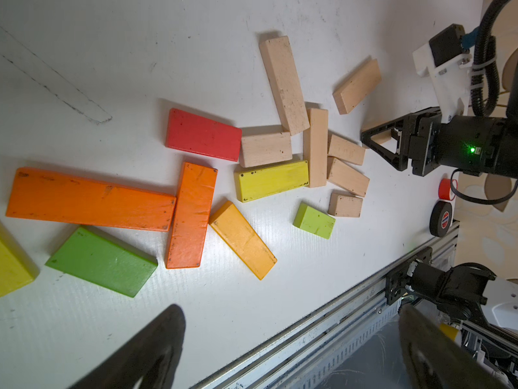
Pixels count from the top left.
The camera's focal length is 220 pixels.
Could you tell me the width of the yellow plank at (229, 223) in m? Leave out the unit.
=> 0.028
Which of the red tape roll and the yellow plank at (229, 223) is at the front, depth-wise?
=> yellow plank
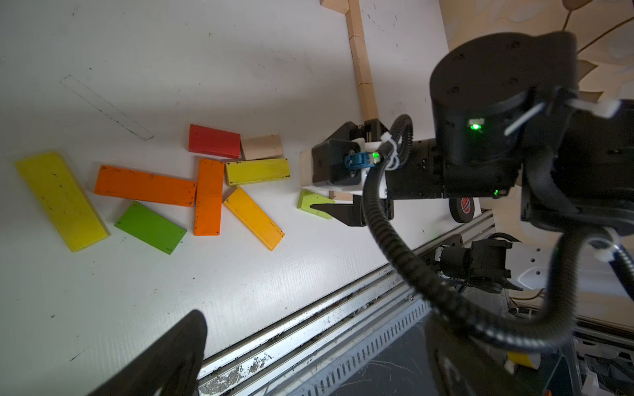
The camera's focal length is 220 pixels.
Could you tell me the width of the orange plank at (122, 183) in m? Leave out the unit.
=> 0.029
Which of the green block at (139, 221) and the yellow plank at (243, 207) is at the front, depth-wise?
=> green block
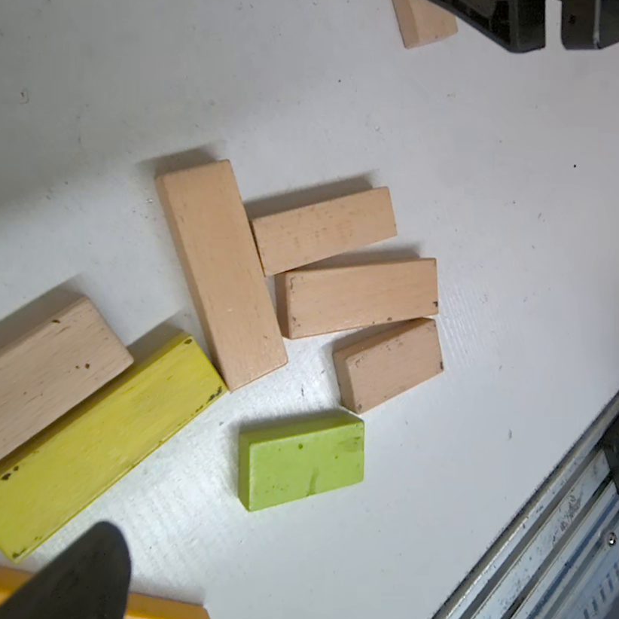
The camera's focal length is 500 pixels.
Which of the green block at (303, 459) and the yellow plank at (26, 497) is at the front, depth-wise?
=> yellow plank
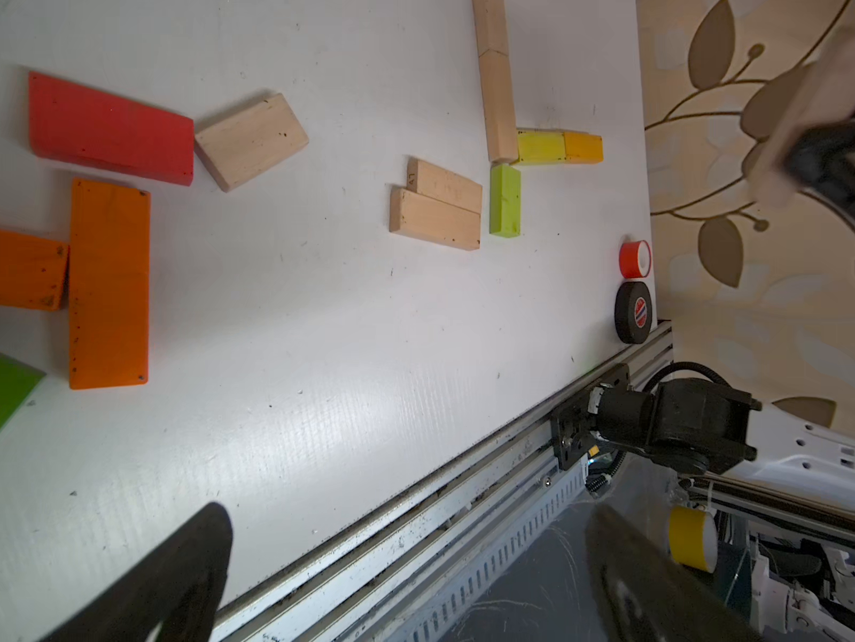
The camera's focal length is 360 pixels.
Which of the light green block at (504, 204) and the orange block at (109, 270) is at the front, depth-wise?
=> orange block
